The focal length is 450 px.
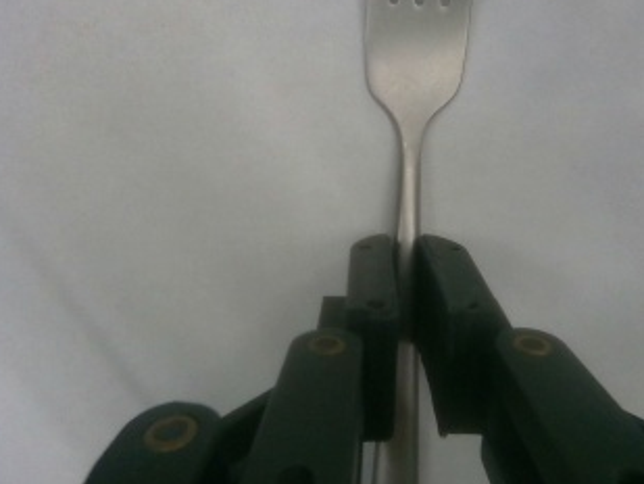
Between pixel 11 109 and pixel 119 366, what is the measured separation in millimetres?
68

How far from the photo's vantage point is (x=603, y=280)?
10.4cm

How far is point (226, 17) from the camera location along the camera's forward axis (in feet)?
0.361

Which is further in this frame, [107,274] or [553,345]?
[107,274]

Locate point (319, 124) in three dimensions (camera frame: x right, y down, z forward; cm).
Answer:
(0.0, -2.8, 10.9)

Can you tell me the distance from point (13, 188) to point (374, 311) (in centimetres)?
9.9

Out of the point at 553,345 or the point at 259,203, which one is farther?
the point at 259,203

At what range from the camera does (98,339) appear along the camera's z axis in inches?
4.64

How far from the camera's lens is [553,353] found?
0.063 metres

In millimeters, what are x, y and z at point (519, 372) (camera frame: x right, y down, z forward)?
(27, 18, 60)

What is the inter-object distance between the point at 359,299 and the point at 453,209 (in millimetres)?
45

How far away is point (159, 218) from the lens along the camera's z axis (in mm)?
115

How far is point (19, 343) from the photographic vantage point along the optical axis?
0.395 feet

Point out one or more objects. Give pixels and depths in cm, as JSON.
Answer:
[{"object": "fork", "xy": [417, 53], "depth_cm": 10.4}]

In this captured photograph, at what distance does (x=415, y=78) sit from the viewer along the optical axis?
0.104 metres

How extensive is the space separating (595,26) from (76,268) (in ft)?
0.454

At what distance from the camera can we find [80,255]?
0.117 m
